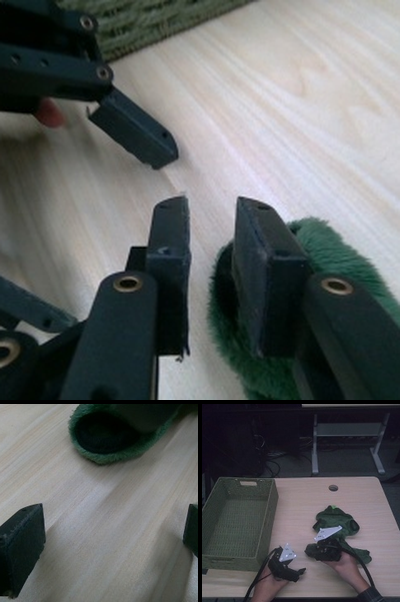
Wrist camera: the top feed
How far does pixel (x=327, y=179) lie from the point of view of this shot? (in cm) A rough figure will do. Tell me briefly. Pixel (x=327, y=179) sits about 17 cm away.
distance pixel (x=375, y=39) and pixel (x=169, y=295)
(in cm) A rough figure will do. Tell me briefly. Looks like 21 cm.
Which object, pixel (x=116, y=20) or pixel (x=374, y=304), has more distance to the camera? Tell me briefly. Pixel (x=116, y=20), I'd say.
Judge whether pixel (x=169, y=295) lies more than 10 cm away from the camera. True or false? false
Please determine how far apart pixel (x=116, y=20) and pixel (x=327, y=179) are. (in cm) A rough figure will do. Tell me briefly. I'd say 15 cm.
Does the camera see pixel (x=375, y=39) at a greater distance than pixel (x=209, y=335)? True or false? true
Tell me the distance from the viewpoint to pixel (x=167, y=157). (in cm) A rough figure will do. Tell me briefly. 17 cm, roughly.
